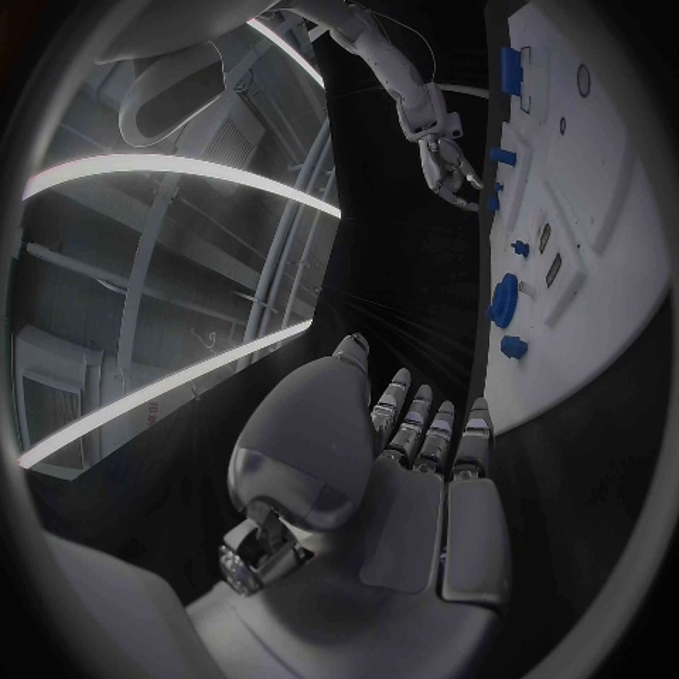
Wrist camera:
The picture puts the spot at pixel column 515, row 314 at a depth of 0.5 ft.
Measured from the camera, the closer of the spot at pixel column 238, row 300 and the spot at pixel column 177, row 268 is the spot at pixel column 177, row 268.
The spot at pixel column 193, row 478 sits 1.7 ft from the camera.
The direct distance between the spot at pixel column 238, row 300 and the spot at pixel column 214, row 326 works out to 1.3 ft.
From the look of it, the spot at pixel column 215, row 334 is 6.8 ft from the camera.
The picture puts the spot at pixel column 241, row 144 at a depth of 6.1 ft.
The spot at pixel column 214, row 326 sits 6.6 ft from the camera.
